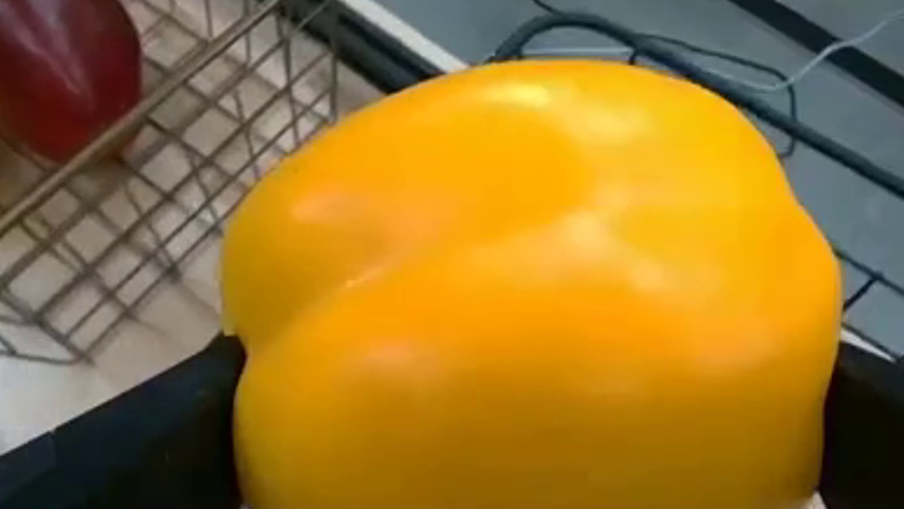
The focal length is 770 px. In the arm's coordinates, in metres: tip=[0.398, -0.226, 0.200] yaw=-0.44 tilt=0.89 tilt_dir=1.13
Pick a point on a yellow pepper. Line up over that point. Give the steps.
Yellow pepper: pixel (536, 335)
Where the gripper would land: (549, 376)
Error right in the picture ≈ -0.004 m
Error up in the picture ≈ -0.006 m, after correcting for the viewing angle (in raw pixels, the point is above the landing spot)
Picture right, in the arm's axes = (cos(yaw), sin(yaw)) = (cos(-0.44), sin(-0.44)) = (0.905, -0.426)
Picture up, in the arm's axes = (-sin(yaw), cos(yaw)) = (0.426, 0.905)
Move = error right × picture right + error up × picture up = -0.004 × (0.905, -0.426) + (-0.006) × (0.426, 0.905) = (-0.006, -0.004) m
New position = tip + move = (0.398, -0.226) + (-0.006, -0.004) = (0.392, -0.230) m
Distance to move = √((-0.006)² + (-0.004)²) = 0.007 m
Lined up before the move (within 0.02 m)? 0.007 < 0.02, so yes
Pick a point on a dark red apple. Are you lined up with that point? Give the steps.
Dark red apple: pixel (47, 54)
Where the gripper would land: (549, 376)
Error right in the picture ≈ -0.188 m
Error up in the picture ≈ 0.189 m
Picture right, in the arm's axes = (cos(yaw), sin(yaw)) = (cos(-0.44), sin(-0.44)) = (0.905, -0.426)
Picture up, in the arm's axes = (-sin(yaw), cos(yaw)) = (0.426, 0.905)
Move = error right × picture right + error up × picture up = -0.188 × (0.905, -0.426) + 0.189 × (0.426, 0.905) = (-0.090, 0.251) m
New position = tip + move = (0.398, -0.226) + (-0.090, 0.251) = (0.308, 0.025) m
Distance to move = √((-0.090)² + 0.251²) = 0.267 m
Lined up (within 0.02 m)? 0.267 ≥ 0.02, so no
